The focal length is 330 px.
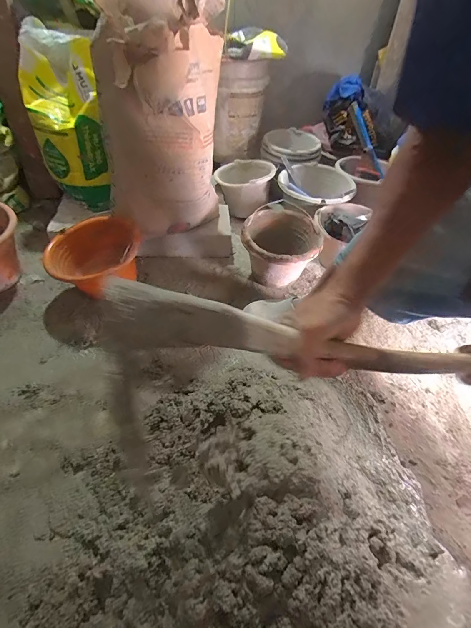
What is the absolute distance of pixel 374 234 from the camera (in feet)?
1.212

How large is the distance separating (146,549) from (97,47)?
92.6 cm

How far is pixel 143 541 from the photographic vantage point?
515mm

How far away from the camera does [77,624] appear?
52.5 centimetres

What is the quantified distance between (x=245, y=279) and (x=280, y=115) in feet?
3.206

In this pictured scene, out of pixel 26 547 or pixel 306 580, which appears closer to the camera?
pixel 306 580

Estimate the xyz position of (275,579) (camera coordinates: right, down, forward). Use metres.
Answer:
(0.058, 0.382, 0.476)

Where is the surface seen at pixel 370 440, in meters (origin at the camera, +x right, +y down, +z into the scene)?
(0.312, 0.293, 0.763)

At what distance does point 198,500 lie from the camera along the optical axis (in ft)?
1.929

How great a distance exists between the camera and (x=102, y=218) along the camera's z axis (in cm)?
99.0

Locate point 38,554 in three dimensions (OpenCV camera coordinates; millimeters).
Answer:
(-349, 429, 589)

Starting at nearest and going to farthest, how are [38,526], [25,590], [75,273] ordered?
1. [25,590]
2. [38,526]
3. [75,273]

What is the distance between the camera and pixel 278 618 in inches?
18.73

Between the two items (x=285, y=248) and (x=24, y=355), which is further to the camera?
(x=285, y=248)

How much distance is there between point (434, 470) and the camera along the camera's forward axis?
2.434 feet

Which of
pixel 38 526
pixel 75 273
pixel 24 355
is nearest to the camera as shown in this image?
pixel 38 526

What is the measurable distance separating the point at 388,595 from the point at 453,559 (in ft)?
0.546

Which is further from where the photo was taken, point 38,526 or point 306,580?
point 38,526

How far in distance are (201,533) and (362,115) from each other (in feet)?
4.961

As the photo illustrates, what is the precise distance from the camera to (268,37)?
1.158 meters

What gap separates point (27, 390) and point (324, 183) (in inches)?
49.13

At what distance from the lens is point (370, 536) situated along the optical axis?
1.942ft

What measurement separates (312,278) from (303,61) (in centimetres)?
106.1
